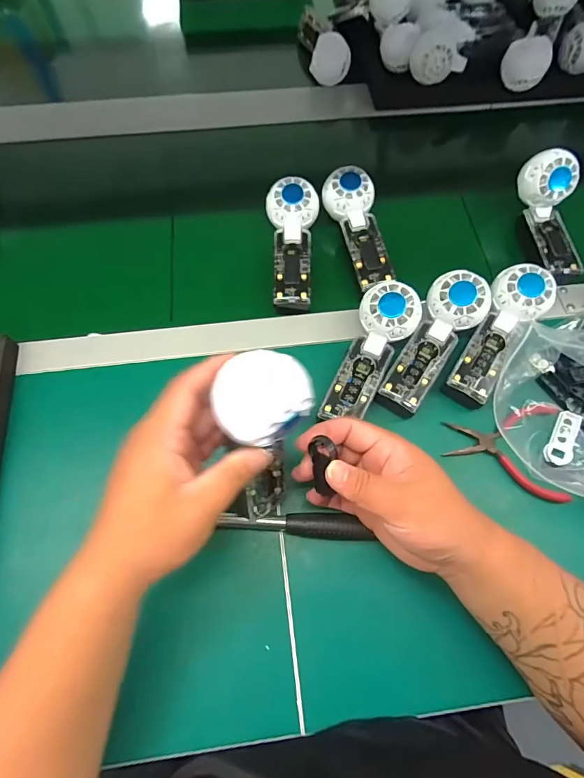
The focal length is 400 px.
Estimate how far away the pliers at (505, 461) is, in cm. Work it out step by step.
Opposite edges: (453, 451), (570, 502)
True size parallel to the image plane ≈ 12.9 cm
Size in pixels = √((570 - 453)² + (502 - 451)²) = 128 px
Depth = focal length · true size / size in pixels = 400 · 12.9 / 128 = 40.3 cm
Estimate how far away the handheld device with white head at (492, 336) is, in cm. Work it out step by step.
Opposite edges: (540, 267), (451, 397)
True size parallel to the image plane ≈ 16.8 cm
Size in pixels = √((540 - 451)² + (397 - 267)²) = 158 px
Depth = focal length · true size / size in pixels = 400 · 16.8 / 158 = 42.5 cm
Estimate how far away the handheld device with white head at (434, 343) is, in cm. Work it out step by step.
Opposite edges: (475, 273), (386, 407)
True size parallel to the image plane ≈ 16.8 cm
Size in pixels = √((475 - 386)² + (407 - 273)²) = 161 px
Depth = focal length · true size / size in pixels = 400 · 16.8 / 161 = 41.7 cm
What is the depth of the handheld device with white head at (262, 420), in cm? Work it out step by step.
Opposite edges: (242, 352), (268, 515)
True size parallel to the image plane ≈ 13.0 cm
Size in pixels = √((268 - 242)² + (515 - 352)²) = 165 px
Depth = focal length · true size / size in pixels = 400 · 13.0 / 165 = 31.5 cm
